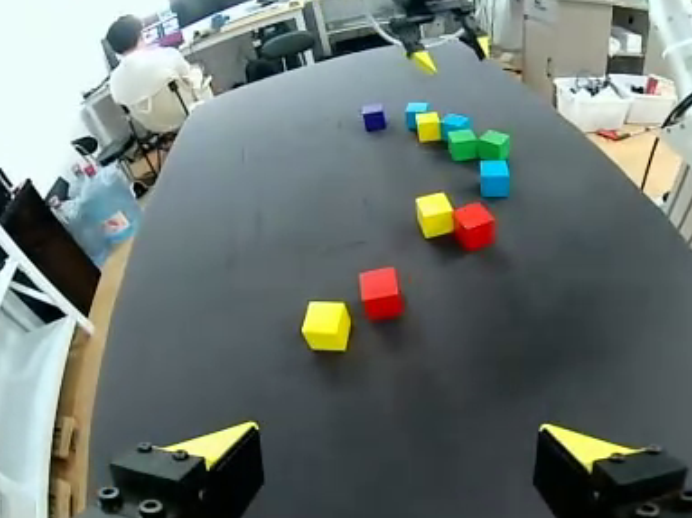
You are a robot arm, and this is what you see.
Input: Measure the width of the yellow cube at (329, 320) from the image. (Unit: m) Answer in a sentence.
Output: It measures about 0.038 m.
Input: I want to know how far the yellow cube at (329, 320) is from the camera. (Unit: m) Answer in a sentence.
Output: It's 0.302 m away.
